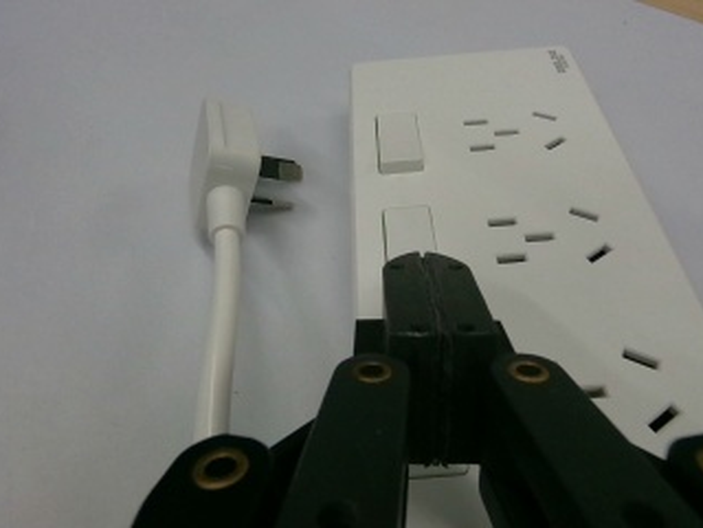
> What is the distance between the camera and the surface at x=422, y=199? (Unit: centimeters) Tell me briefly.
Looking through the camera, the surface at x=422, y=199 is about 14.0 cm away.
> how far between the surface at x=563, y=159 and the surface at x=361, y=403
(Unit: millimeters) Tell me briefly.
Taking depth into account, the surface at x=563, y=159 and the surface at x=361, y=403 are 114 mm apart.
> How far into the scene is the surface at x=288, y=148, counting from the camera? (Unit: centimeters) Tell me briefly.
The surface at x=288, y=148 appears at a camera distance of 19.8 cm.
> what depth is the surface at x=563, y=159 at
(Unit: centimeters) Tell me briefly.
The camera is separated from the surface at x=563, y=159 by 14.3 cm.
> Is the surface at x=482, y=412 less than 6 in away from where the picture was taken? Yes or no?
Yes
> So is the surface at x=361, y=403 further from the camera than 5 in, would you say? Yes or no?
No
